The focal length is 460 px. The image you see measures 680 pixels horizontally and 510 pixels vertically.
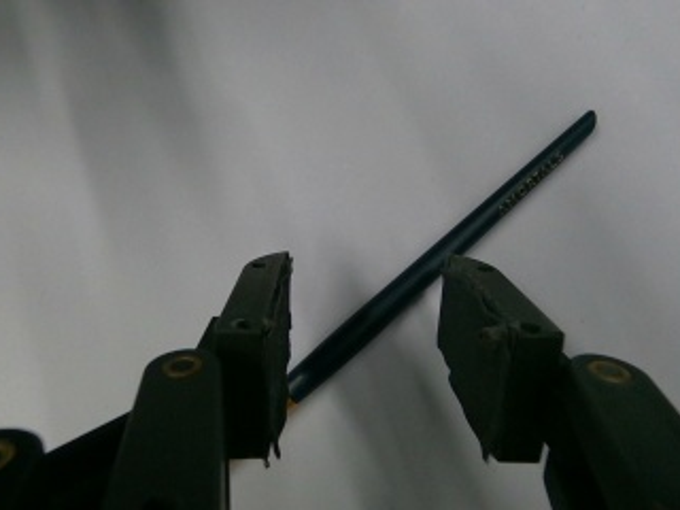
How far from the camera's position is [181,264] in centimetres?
14.1

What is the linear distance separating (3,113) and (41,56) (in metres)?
0.026

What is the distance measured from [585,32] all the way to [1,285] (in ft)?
0.664

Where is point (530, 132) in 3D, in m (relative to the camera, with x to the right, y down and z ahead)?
(0.055, -0.036, 0.137)

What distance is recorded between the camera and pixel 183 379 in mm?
62

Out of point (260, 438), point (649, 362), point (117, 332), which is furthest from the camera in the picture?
point (117, 332)

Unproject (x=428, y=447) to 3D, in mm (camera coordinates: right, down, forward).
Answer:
(23, 49, 119)

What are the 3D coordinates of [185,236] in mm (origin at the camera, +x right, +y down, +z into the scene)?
(-49, -6, 143)

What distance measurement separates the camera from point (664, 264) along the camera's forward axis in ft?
0.403

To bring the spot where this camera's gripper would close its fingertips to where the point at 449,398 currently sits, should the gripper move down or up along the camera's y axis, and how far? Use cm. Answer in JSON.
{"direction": "down", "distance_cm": 3.1}

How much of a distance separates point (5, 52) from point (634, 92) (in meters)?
0.217

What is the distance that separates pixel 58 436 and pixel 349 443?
0.087 m

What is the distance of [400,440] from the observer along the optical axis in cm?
12.1

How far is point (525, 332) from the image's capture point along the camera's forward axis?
6.9 centimetres

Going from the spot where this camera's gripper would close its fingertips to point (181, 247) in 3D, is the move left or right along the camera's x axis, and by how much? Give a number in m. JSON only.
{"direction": "left", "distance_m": 0.054}

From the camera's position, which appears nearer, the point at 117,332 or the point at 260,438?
the point at 260,438

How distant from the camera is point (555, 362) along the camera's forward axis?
2.66 inches

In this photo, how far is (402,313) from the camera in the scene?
129 mm

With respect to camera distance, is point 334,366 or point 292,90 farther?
point 292,90

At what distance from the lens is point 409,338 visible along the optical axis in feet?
0.416

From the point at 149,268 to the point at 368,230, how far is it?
0.069 m

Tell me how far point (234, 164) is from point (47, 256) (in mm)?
69

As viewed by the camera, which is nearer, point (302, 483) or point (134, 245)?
point (302, 483)

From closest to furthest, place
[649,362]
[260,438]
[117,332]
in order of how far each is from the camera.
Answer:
[260,438] → [649,362] → [117,332]

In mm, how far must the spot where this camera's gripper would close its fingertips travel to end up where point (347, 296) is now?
20

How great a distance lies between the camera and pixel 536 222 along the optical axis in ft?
0.427

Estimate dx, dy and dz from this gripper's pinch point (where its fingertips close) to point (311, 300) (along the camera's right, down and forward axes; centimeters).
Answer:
(-1.2, 0.6, 2.0)
